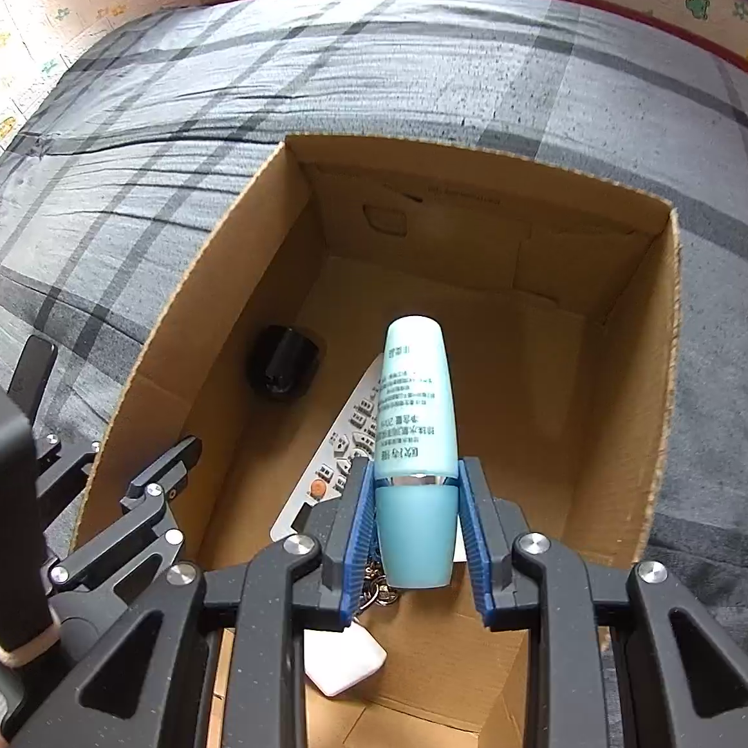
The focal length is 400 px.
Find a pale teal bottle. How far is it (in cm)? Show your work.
Pixel: (418, 453)
Edges: (376, 452), (457, 452)
Size in the image = 457 - 376 = 81 px
Physical size ≈ 2.4 cm
Depth = focal length · physical size / size in the image = 400 · 2.4 / 81 = 11.9 cm
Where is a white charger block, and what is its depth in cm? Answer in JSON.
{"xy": [339, 659], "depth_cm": 16.6}
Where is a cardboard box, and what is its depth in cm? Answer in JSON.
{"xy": [546, 273], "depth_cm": 23.0}
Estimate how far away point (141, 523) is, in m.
0.124
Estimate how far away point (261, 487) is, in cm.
23.1
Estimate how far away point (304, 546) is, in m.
0.077
